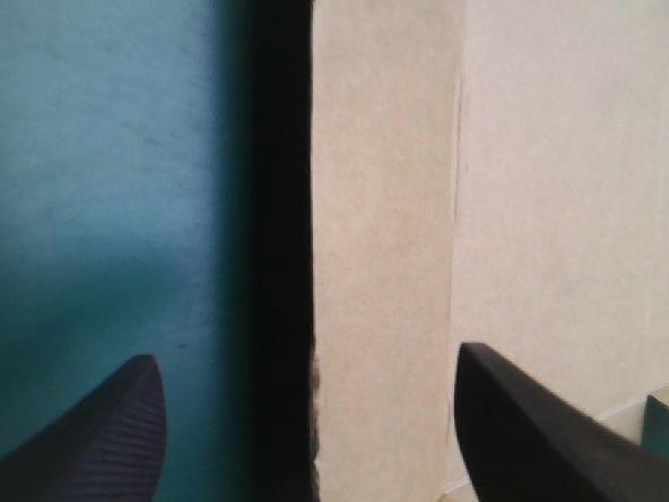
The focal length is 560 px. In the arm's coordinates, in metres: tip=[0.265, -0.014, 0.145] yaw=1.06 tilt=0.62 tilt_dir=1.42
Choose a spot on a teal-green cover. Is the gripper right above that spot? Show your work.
Teal-green cover: pixel (97, 198)
Spot straight below the gripper: (179, 315)
Error right in the image ≈ -0.022 m
Error up in the image ≈ 0.039 m
Image right, in the arm's axes = (cos(yaw), sin(yaw)) = (cos(1.06), sin(1.06)) = (0.489, 0.872)
Image up, in the arm's axes = (-sin(yaw), cos(yaw)) = (-0.872, 0.489)
Move = error right × image right + error up × image up = -0.022 × (0.489, 0.872) + 0.039 × (-0.872, 0.489) = (-0.045, 0.000) m
Goal = tip + move = (0.265, -0.014) + (-0.045, 0.000) = (0.220, -0.014) m
Distance to move = √((-0.045)² + 0.000²) = 0.045 m
Lined up (within 0.02 m)? 0.045 ≥ 0.02, so no
